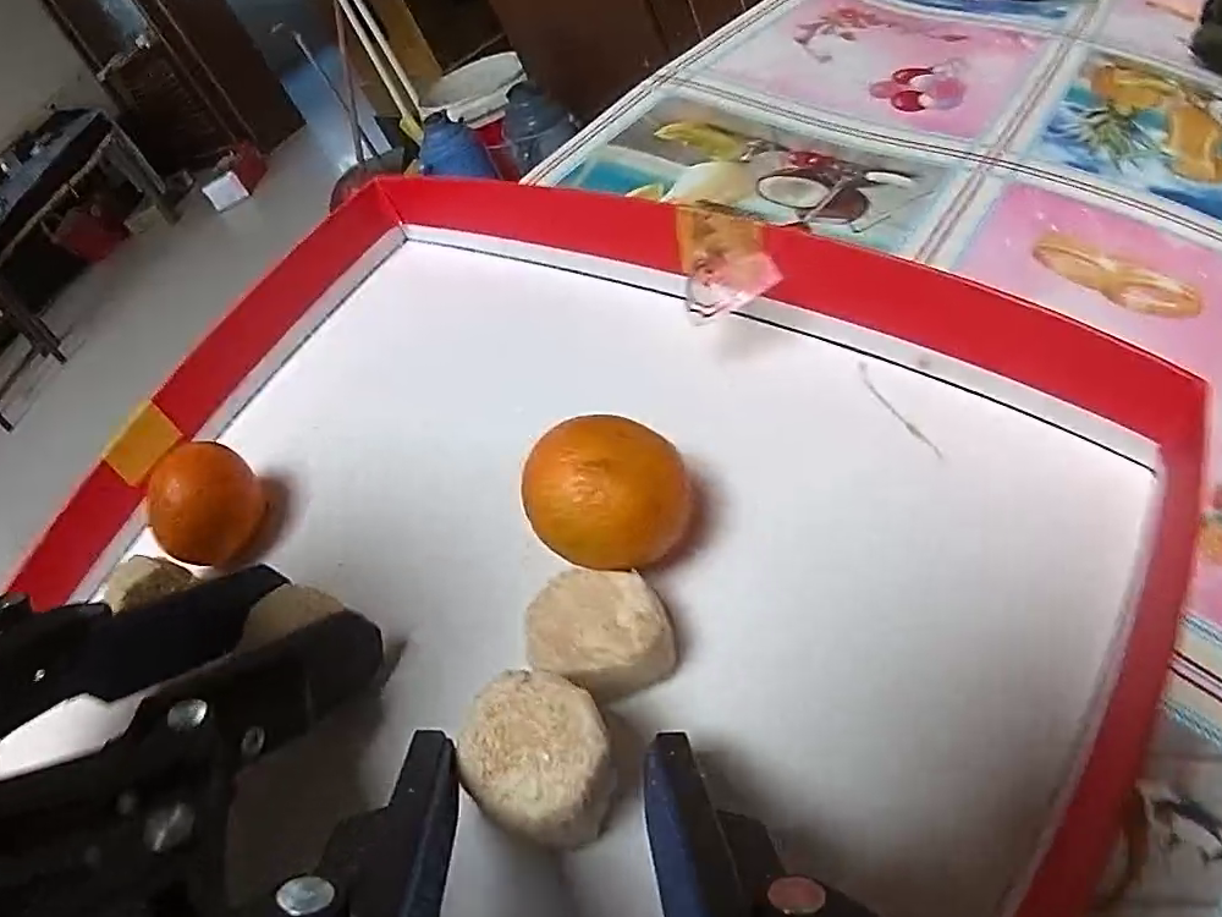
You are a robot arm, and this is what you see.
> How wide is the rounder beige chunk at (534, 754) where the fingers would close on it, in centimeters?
2.4
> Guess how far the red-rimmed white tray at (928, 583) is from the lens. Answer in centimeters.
13.0
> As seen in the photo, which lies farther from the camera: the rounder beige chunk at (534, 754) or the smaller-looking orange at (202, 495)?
smaller-looking orange
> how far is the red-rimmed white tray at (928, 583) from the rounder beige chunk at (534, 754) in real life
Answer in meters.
0.081
